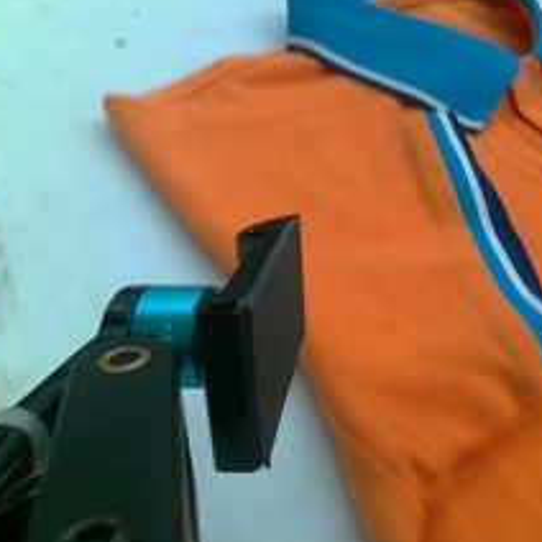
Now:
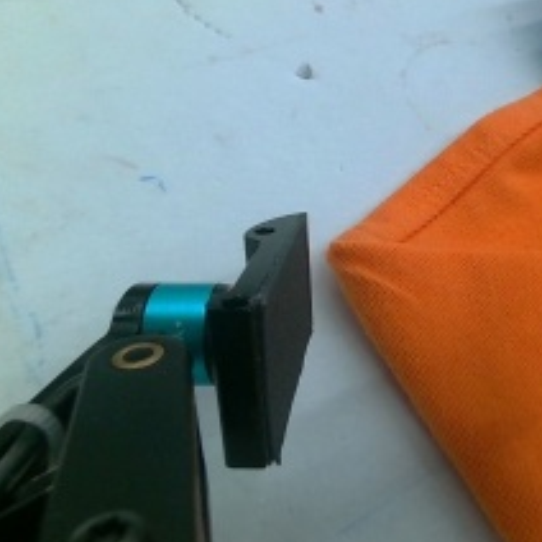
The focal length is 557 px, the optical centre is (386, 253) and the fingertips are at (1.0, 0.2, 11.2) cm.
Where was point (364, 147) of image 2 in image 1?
[148, 76]
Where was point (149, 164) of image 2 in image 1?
[7, 75]
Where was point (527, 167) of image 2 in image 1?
[247, 82]
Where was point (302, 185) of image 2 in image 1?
[103, 87]
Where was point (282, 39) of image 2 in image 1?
[107, 28]
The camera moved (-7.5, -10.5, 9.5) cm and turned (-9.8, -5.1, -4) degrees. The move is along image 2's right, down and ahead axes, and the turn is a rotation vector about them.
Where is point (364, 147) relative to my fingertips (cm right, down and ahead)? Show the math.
Match in image 1: (148, 76)
Lens distortion: small
Without the rotation = (148, 76) rotated by (9.8, 5.1, 4) degrees = (206, -44)
Shift in y = -44 - 147 = -191 px
Pixels from centre = -44 - 253 = -297 px
Depth = (focal length · move down - pixels from centre · move ahead) / shift = (557 · (-10.5) - (-297) · 9.5) / (-191) = (-5848.5 - (-2821.5)) / (-191) = -3027 / (-191) = 15.8 cm
Right of the camera = (x - centre x) · depth / focal length = (364 - 386) · 15.8 / 557 = -0.6 cm
Down from the camera = (y - centre y) · depth / focal length = (147 - 253) · 15.8 / 557 = -3.0 cm
From the fingertips = (right, down, depth) - fingertips = (-0.6, -3.0, 15.8) - (1.0, 0.2, 11.2) = (-1.6, -3.2, 4.6) cm
Would closing now pinch that exact spot? no
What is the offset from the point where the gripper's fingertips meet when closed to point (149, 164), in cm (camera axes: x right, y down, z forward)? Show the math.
Match in image 1: (7, 75)
Lens distortion: small
Without the rotation = (7, 75) rotated by (9.8, 5.1, 4) degrees = (67, -49)
Shift in y = -49 - 164 = -213 px
Pixels from centre = -49 - 253 = -302 px
Depth = (focal length · move down - pixels from centre · move ahead) / shift = (557 · (-10.5) - (-302) · 9.5) / (-213) = (-5848.5 - (-2869)) / (-213) = -2979.5 / (-213) = 14.0 cm
Right of the camera = (x - centre x) · depth / focal length = (149 - 386) · 14.0 / 557 = -6.0 cm
Down from the camera = (y - centre y) · depth / focal length = (164 - 253) · 14.0 / 557 = -2.2 cm
From the fingertips = (right, down, depth) - fingertips = (-6.0, -2.2, 14.0) - (1.0, 0.2, 11.2) = (-7.0, -2.4, 2.8) cm
Would closing now pinch that exact spot? no
